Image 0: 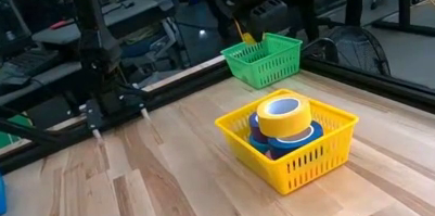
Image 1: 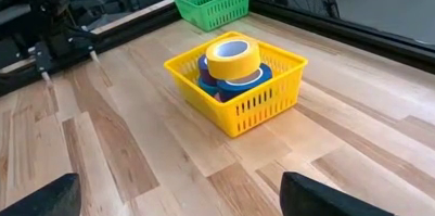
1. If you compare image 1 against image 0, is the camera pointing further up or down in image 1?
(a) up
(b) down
b
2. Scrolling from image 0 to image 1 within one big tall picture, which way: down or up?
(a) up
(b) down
b
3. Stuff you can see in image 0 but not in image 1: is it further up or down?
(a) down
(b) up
b
